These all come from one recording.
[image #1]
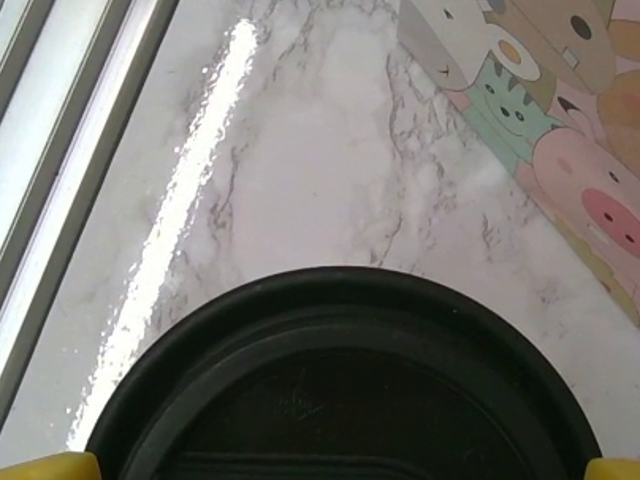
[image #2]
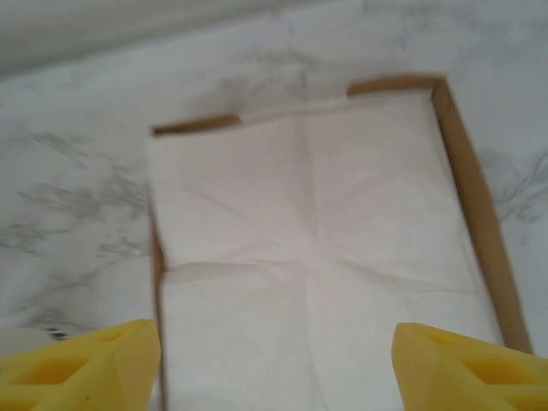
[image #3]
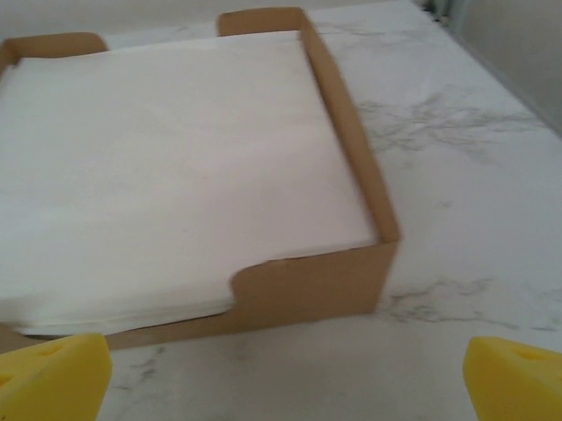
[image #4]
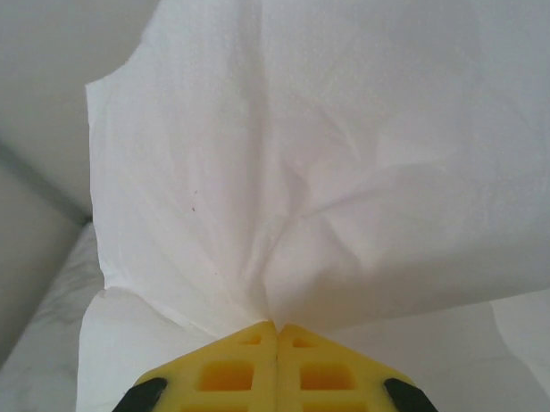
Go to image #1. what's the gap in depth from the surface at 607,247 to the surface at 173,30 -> From the viewpoint, the surface at 173,30 is farther than the surface at 607,247 by approximately 4.2cm.
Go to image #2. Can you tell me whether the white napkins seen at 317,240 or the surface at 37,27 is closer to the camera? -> From the camera's viewpoint, the closer of the white napkins seen at 317,240 and the surface at 37,27 is the white napkins seen at 317,240.
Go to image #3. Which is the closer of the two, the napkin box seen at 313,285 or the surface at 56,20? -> For the napkin box seen at 313,285 versus the surface at 56,20, closer to the camera is the napkin box seen at 313,285.
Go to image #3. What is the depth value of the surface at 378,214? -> The surface at 378,214 appears at a camera distance of 15.1cm.
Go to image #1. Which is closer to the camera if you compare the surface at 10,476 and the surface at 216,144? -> Between the surface at 10,476 and the surface at 216,144, the one closer to the camera is the surface at 10,476.
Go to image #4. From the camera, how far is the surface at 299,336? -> The surface at 299,336 sits 8.2cm from the camera.
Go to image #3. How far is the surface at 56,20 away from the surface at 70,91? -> As the crow flies, the surface at 56,20 to the surface at 70,91 is 23.1cm.
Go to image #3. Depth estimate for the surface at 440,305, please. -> The depth at the surface at 440,305 is 17.1cm.
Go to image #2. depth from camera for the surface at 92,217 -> Along the camera's viewing axis, the surface at 92,217 is 29.2cm out.
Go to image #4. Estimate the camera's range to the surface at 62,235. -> The camera's distance to the surface at 62,235 comes out to 86.1cm.
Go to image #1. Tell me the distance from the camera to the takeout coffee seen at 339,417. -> The depth of the takeout coffee seen at 339,417 is 9.1cm.
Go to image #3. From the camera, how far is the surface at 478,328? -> The surface at 478,328 has a depth from the camera of 16.3cm.
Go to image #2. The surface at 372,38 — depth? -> Relative to the camera, the surface at 372,38 sits at a depth of 30.4cm.
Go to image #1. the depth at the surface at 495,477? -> Relative to the camera, the surface at 495,477 sits at a depth of 8.9cm.
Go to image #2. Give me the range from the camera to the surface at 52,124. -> The distance from the camera to the surface at 52,124 is 32.2cm.
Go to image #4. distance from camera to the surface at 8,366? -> The surface at 8,366 is at a depth of 66.5cm.
